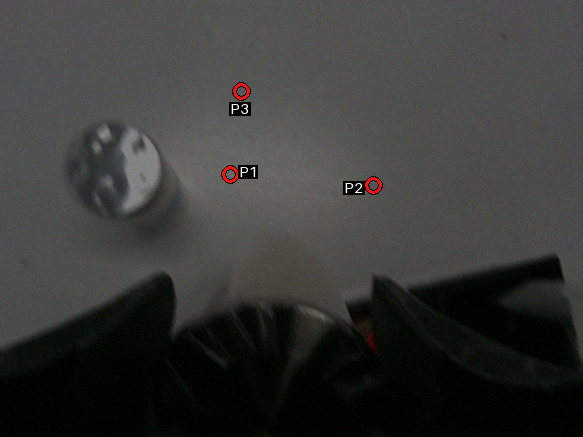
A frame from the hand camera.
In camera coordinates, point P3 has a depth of 42.5 centimetres.
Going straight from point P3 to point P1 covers 8.3 centimetres.
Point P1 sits 41.8 centimetres from the camera.
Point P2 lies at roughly 43.6 centimetres from the camera.
